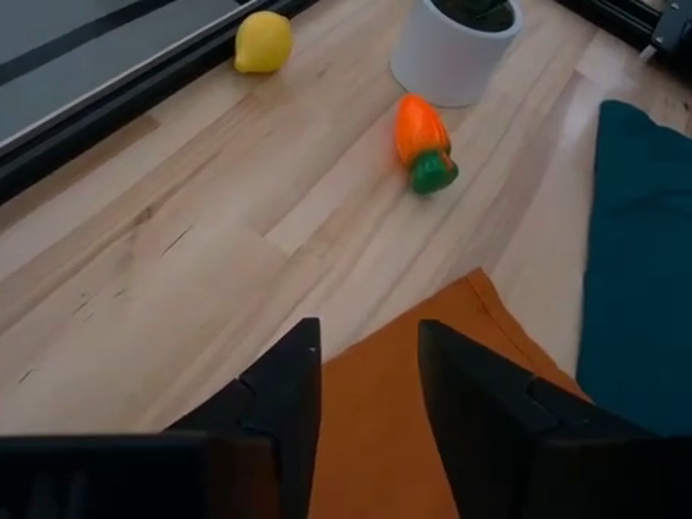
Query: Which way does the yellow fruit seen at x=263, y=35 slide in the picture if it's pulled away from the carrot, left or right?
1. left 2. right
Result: 1
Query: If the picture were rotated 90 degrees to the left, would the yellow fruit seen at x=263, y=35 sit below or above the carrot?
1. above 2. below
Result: 2
